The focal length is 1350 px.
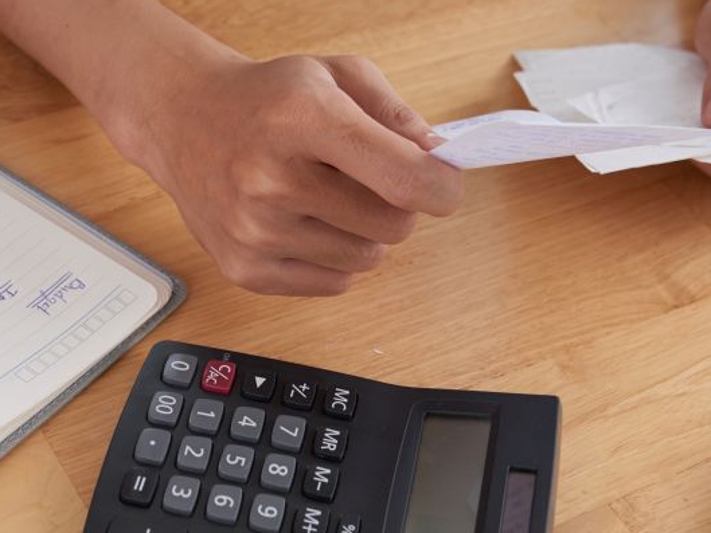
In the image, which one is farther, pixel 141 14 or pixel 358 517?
pixel 141 14

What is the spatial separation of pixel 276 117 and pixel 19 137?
0.18 meters

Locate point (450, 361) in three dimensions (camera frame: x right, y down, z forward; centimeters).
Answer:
(4, 4, 62)

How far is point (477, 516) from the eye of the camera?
54cm

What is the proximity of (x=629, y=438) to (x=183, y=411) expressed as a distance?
0.20 meters

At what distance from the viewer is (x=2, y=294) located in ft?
1.99

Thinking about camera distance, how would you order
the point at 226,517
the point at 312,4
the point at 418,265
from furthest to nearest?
the point at 312,4, the point at 418,265, the point at 226,517

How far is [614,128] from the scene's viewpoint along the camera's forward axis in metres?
0.58

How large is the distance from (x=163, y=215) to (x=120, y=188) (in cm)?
3

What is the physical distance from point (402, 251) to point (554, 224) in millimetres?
85

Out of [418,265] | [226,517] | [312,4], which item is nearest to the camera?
[226,517]

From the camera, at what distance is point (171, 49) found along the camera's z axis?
0.67 metres

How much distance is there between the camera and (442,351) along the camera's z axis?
0.63m

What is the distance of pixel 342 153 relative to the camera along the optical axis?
0.58 meters

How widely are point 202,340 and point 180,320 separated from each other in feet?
0.05

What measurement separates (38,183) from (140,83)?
8cm

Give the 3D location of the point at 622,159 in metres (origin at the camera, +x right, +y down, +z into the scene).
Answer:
(0.11, -0.05, 0.60)

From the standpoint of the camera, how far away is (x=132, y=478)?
53 cm

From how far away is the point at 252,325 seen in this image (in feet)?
2.06

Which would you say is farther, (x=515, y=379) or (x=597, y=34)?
(x=597, y=34)

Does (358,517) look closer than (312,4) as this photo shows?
Yes

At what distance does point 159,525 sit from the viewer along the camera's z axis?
52 cm

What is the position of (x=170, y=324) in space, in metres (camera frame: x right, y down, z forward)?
(-0.09, 0.03, 0.62)
